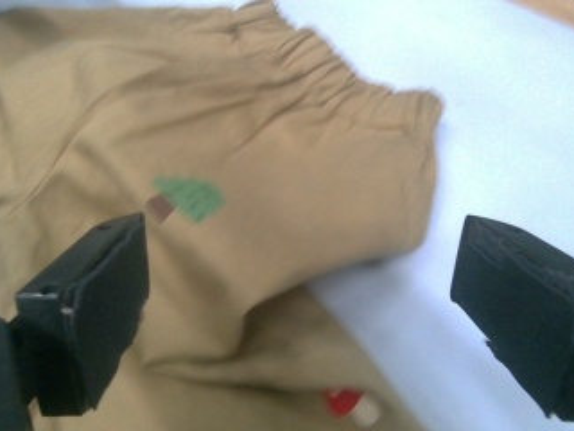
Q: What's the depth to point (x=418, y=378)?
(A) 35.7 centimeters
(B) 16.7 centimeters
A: B
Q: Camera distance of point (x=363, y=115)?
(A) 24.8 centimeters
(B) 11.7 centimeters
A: A
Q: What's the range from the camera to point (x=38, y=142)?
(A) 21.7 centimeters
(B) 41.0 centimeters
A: A
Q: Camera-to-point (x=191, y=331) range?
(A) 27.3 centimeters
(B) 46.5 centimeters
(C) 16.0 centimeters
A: C
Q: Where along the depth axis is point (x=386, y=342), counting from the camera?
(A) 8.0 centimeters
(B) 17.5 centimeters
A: B
